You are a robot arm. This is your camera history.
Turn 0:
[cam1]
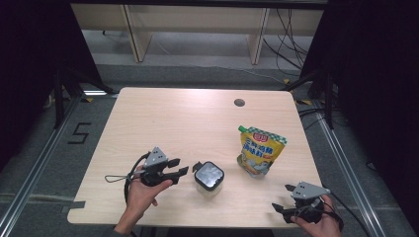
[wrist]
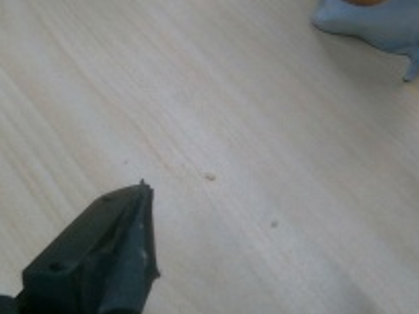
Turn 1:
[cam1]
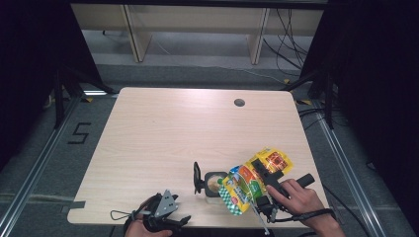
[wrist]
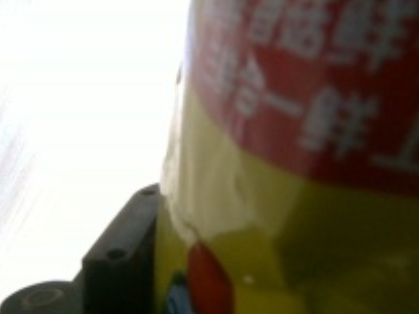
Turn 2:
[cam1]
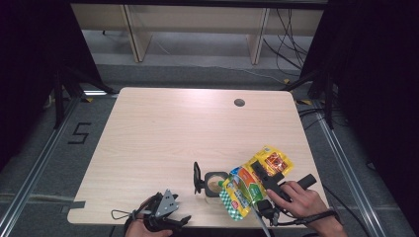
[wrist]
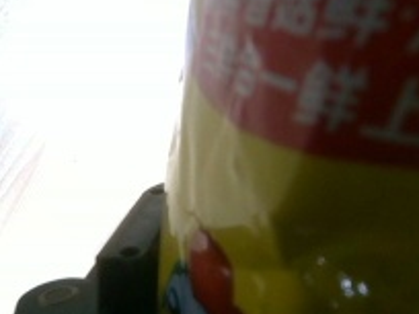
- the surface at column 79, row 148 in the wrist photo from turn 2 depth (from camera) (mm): 315
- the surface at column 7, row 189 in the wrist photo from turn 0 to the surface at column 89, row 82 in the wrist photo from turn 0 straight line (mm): 48
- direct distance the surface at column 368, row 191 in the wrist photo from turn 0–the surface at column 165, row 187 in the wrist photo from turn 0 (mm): 68
